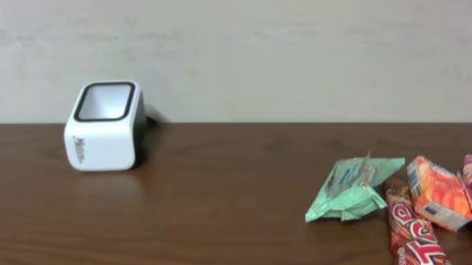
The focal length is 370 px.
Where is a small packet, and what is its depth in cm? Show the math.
Position in the image: (436, 187)
Edges: (423, 158), (450, 229)
Size in the image = sqrt((450 - 423)^2 + (229 - 158)^2) = 76 px
True size: about 8.1 cm
Depth = focal length * true size / size in the image = 370 * 8.1 / 76 = 39.4 cm
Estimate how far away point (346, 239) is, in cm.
36.5
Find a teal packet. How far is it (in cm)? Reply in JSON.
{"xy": [347, 197], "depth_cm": 36.8}
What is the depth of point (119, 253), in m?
0.355
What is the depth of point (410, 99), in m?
0.583
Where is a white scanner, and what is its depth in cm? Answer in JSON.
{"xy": [106, 124], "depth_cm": 46.1}
